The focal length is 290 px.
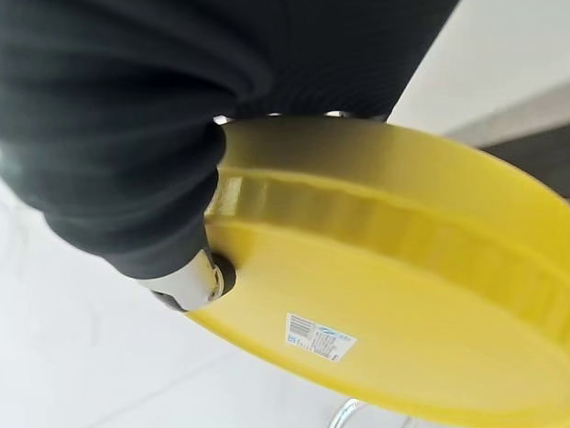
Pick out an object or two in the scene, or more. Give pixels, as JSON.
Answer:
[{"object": "yellow plate", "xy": [406, 298]}]

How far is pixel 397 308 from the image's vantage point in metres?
0.129

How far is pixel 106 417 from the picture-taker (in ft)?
1.580

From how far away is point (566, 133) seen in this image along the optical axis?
0.218 meters

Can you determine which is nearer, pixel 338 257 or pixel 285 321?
pixel 338 257

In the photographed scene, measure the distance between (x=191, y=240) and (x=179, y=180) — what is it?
0.078 feet

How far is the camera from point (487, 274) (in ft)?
0.238

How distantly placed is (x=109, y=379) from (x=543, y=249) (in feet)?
2.019

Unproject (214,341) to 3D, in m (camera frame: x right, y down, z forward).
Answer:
(-0.120, 0.218, 0.476)

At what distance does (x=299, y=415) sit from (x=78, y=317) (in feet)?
1.373

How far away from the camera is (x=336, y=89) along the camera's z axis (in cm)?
8.3

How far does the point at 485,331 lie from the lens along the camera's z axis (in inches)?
4.36

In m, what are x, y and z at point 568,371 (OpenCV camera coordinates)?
(0.100, 0.056, 0.101)

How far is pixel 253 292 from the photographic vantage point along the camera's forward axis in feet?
0.542

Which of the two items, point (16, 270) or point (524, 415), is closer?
point (524, 415)

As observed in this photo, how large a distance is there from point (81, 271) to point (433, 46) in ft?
1.872

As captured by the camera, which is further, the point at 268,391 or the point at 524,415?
the point at 268,391

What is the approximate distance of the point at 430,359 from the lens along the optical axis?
155 millimetres
